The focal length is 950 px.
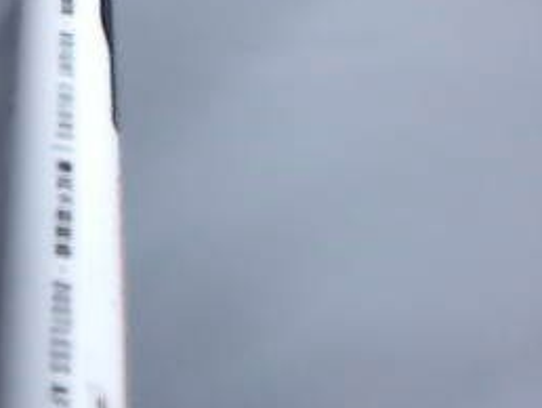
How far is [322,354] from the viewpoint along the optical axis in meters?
0.21

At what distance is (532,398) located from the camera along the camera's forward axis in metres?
0.21

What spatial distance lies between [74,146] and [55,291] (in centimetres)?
2.3

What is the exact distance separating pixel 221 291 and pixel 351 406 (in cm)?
4.2

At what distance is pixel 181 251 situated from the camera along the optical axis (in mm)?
198

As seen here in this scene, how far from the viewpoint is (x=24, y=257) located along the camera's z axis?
0.11 metres

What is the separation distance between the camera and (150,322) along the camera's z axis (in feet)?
0.69

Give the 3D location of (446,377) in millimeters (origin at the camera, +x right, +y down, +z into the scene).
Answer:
(36, 36, 212)

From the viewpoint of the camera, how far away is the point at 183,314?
209mm

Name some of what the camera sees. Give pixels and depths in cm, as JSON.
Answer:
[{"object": "pen", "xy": [64, 253], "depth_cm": 11.0}]

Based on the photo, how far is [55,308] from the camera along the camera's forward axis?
0.344ft

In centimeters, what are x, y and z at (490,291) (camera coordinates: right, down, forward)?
(4.2, 1.7, 19.6)

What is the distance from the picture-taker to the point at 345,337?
0.21 meters
